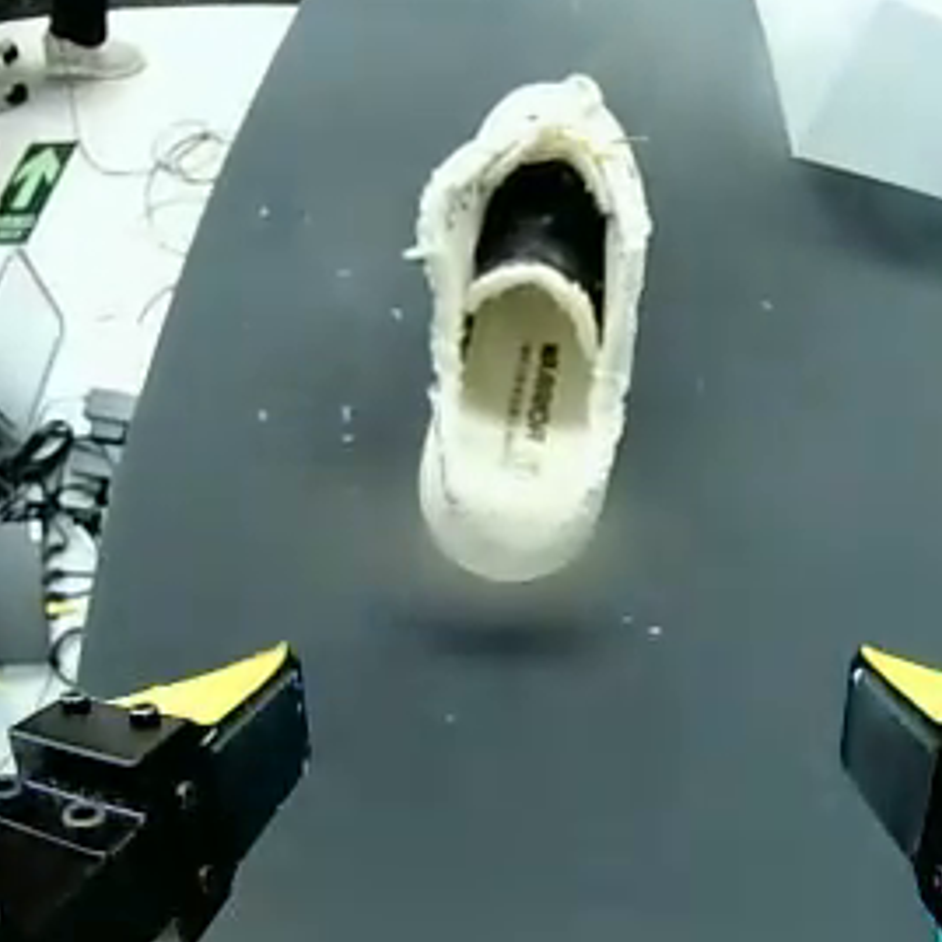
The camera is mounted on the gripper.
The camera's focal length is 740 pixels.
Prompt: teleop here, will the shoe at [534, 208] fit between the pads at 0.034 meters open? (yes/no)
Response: no

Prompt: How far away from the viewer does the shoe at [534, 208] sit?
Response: 0.33 meters

